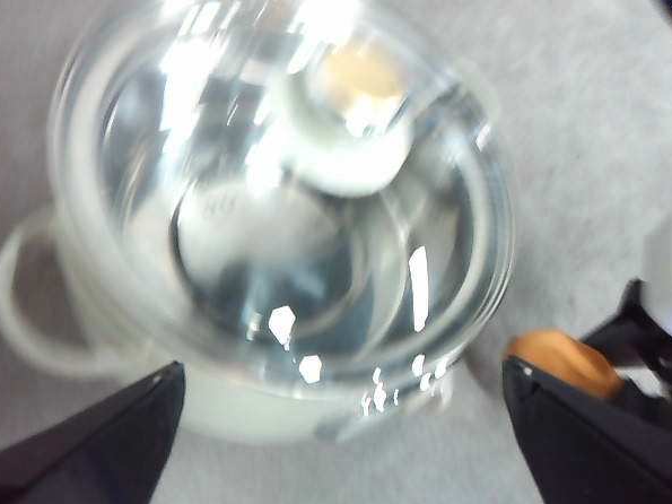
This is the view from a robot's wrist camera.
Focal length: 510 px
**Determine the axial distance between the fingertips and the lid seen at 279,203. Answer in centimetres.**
27.0

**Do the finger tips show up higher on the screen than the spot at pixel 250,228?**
no

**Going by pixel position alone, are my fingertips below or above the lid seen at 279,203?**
below

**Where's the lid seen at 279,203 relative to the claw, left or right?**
left

